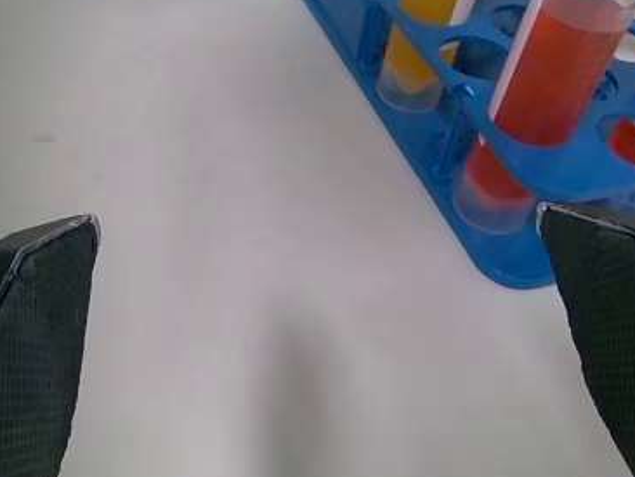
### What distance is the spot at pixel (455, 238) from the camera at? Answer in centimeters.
24.0cm

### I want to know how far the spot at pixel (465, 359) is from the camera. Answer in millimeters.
204mm

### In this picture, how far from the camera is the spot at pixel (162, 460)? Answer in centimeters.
16.8cm

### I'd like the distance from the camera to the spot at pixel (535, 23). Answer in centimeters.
19.2cm

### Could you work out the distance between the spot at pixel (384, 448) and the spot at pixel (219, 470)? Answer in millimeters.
43mm

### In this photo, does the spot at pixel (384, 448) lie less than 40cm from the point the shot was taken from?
yep

